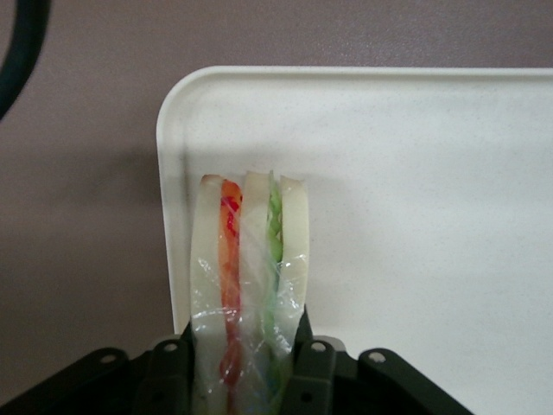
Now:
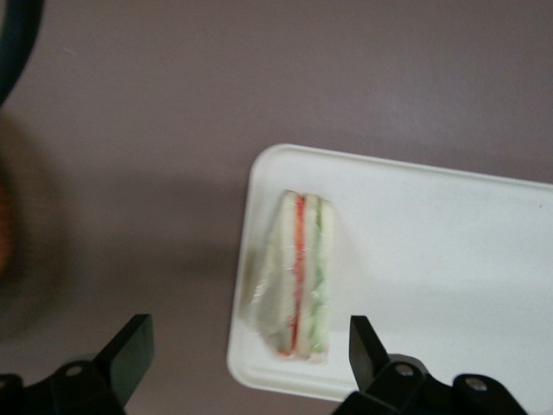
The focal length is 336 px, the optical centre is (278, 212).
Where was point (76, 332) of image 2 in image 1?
out of view
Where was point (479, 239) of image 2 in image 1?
out of view
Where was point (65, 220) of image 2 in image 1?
out of view
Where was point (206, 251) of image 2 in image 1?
[115, 284]
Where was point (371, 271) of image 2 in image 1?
[400, 279]
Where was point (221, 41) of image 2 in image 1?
out of view
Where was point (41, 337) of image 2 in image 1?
out of view
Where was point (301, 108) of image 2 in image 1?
out of view
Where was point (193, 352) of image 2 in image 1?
out of view
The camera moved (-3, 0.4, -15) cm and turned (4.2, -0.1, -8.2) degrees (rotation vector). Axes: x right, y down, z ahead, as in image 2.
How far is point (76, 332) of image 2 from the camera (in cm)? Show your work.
Match in image 1: out of view, so can't triangulate
Estimated depth: about 37.7 cm
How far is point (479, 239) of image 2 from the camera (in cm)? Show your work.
Match in image 1: out of view, so can't triangulate
Estimated depth: about 33.3 cm
